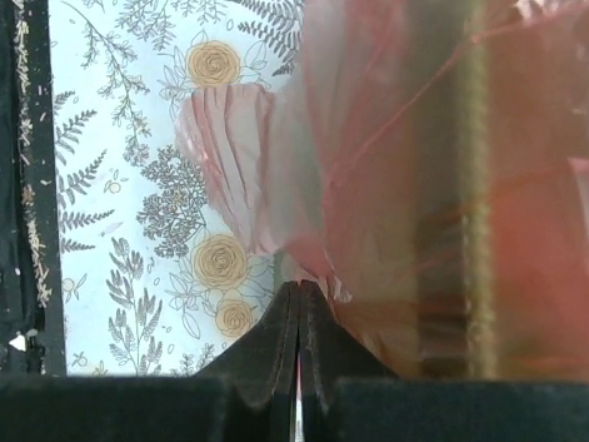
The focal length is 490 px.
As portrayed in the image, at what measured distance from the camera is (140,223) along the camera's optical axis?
34.8 cm

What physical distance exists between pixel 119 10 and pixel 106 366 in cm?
25.4

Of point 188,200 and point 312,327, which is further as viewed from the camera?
point 188,200

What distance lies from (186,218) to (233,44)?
5.44 inches

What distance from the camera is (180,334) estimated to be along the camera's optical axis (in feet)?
1.129

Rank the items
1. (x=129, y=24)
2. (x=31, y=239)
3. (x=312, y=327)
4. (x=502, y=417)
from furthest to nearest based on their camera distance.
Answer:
1. (x=129, y=24)
2. (x=31, y=239)
3. (x=312, y=327)
4. (x=502, y=417)

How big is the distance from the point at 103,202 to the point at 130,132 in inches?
2.12

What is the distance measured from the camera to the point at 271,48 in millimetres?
384

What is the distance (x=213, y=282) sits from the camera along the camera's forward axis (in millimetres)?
353

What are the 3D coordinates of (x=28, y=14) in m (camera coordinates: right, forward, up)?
(-0.191, 0.354, 0.147)

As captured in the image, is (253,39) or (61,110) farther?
(253,39)

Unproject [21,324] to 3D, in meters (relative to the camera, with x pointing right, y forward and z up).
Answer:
(-0.182, 0.328, -0.069)

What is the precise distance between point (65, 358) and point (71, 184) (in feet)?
0.388

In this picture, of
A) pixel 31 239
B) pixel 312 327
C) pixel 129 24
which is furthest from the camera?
pixel 129 24

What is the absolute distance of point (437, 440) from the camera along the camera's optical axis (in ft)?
0.101

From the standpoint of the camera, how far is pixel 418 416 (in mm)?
32

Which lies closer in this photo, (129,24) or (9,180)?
(9,180)

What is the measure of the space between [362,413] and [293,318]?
0.079 metres

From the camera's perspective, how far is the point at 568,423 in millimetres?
31

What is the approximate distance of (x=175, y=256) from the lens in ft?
1.149

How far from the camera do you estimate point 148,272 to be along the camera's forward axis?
34.5 cm

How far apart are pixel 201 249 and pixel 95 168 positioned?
0.093 metres

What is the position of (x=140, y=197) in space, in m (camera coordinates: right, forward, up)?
(-0.109, 0.350, 0.017)
